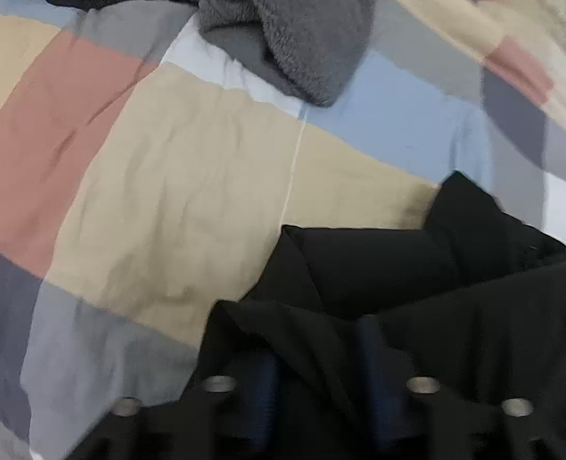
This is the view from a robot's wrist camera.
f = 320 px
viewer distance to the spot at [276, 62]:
308 millimetres
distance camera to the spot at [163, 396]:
200 millimetres
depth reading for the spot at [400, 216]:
309 millimetres
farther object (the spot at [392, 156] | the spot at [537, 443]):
The spot at [392, 156]
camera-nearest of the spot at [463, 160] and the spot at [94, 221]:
The spot at [94, 221]
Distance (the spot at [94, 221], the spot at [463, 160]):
418 millimetres
